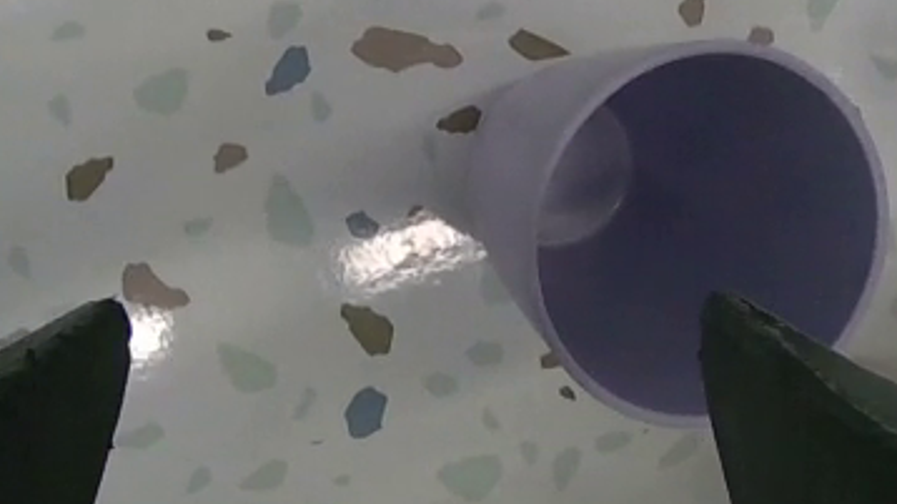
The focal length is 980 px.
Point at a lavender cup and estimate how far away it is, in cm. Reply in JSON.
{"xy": [695, 229], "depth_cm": 25.5}
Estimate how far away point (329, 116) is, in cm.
27.9
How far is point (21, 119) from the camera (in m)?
0.26
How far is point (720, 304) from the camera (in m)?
0.14
